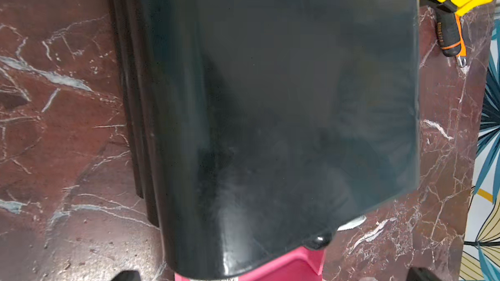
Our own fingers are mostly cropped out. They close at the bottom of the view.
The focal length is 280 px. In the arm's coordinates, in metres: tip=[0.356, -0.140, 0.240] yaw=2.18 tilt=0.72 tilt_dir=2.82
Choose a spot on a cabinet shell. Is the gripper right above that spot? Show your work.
Cabinet shell: pixel (285, 70)
Where the gripper would land: (224, 236)
Offset right in the picture ≈ 0.032 m
Offset up in the picture ≈ 0.073 m
Picture right, in the arm's axes = (cos(yaw), sin(yaw)) = (cos(2.18), sin(2.18)) = (-0.572, 0.820)
Picture up, in the arm's axes = (-sin(yaw), cos(yaw)) = (-0.820, -0.572)
Move = offset right × picture right + offset up × picture up = 0.032 × (-0.572, 0.820) + 0.073 × (-0.820, -0.572) = (-0.078, -0.016) m
New position = tip + move = (0.356, -0.140) + (-0.078, -0.016) = (0.278, -0.156) m
Length of the move = √((-0.078)² + (-0.016)²) = 0.080 m
Lined up (within 0.02 m)? 0.080 ≥ 0.02, so no
